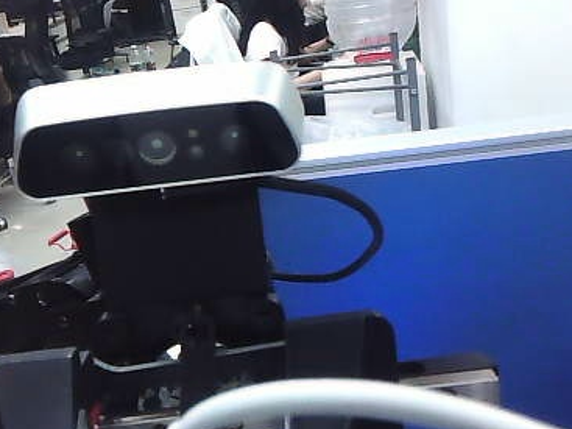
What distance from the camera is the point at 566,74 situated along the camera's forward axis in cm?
154.2

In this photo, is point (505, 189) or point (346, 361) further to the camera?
point (505, 189)

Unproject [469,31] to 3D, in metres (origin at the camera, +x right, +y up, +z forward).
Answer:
(0.396, 0.394, 1.535)

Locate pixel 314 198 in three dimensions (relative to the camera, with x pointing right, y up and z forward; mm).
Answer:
(24, 14, 616)

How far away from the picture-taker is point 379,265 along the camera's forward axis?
2.101 ft

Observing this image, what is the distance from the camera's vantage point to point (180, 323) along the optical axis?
0.711 ft

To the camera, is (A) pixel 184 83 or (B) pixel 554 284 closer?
(A) pixel 184 83

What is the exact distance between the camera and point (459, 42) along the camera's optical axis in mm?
1547

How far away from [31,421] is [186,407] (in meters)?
0.044

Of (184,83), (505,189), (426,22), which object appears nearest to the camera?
(184,83)

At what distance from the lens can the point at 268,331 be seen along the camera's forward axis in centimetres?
21.8

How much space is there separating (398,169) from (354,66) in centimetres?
130.5

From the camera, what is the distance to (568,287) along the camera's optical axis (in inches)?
25.30

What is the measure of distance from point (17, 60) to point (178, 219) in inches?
160.35

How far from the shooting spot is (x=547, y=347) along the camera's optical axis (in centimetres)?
67.0

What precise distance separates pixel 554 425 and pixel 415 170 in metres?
0.298

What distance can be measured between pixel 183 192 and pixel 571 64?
150.7 cm

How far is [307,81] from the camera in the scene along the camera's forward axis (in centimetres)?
198.9

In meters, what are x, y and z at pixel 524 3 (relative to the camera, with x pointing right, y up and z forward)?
(0.499, 0.442, 1.499)

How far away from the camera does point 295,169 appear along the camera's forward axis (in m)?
0.608

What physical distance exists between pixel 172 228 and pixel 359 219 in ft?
1.395

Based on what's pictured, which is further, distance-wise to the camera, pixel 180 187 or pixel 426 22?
pixel 426 22

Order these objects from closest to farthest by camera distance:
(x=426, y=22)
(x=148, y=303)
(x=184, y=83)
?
(x=184, y=83), (x=148, y=303), (x=426, y=22)
